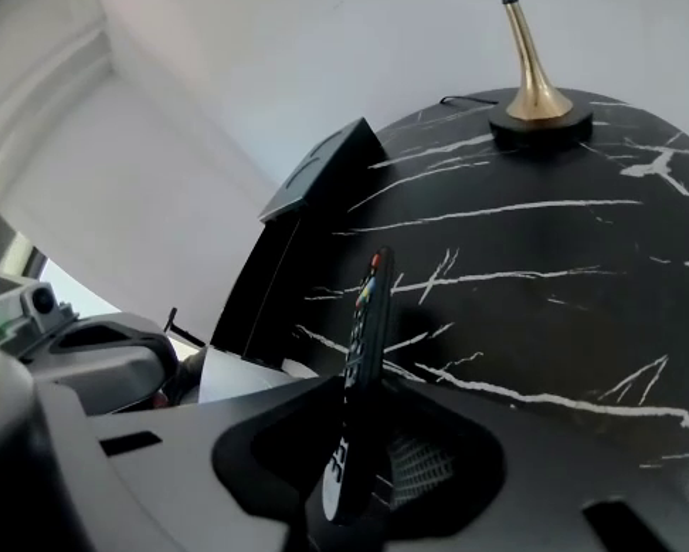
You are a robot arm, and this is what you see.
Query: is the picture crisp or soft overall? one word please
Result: soft
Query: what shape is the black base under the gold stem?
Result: it's round, like a short disc.
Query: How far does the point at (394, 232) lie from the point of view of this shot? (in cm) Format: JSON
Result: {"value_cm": 22.2}
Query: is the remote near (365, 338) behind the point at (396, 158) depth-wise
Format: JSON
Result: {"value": false}
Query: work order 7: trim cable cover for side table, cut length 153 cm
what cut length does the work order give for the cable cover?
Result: 153 cm
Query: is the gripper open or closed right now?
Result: it looks closed around the thing it's holding.
